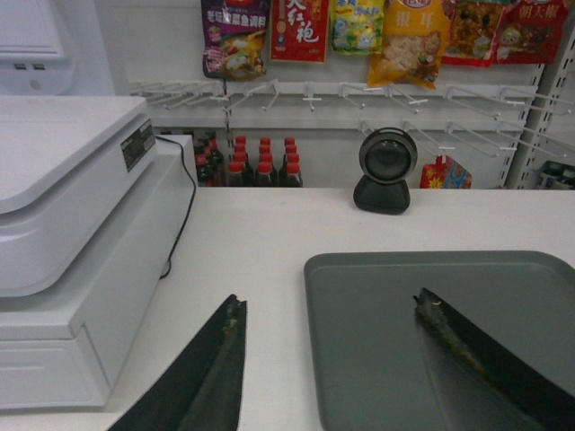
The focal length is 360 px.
<question>Estimate the distance from the camera to the tray at x=360, y=358.</question>
<answer>35.9 centimeters, roughly.</answer>
<question>distance from the point at x=302, y=285 to the tray at x=360, y=358?</question>
<answer>Somewhere around 12.9 centimeters.</answer>
<question>How far away from the viewer does the point at x=255, y=353 sit?</question>
<answer>About 36.7 centimeters.</answer>
